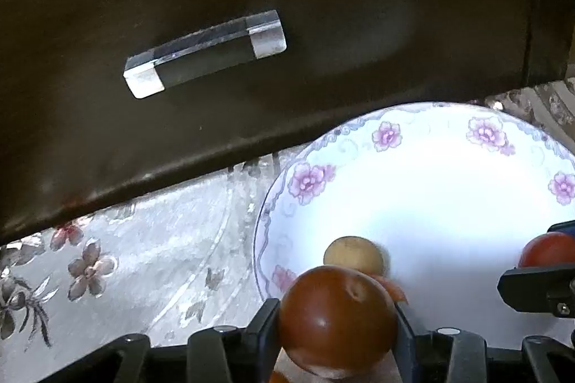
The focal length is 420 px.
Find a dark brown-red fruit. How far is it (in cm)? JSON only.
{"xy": [336, 321], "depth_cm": 11.9}
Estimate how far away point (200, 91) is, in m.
0.233
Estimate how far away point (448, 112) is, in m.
0.243
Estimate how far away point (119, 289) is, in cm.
22.8
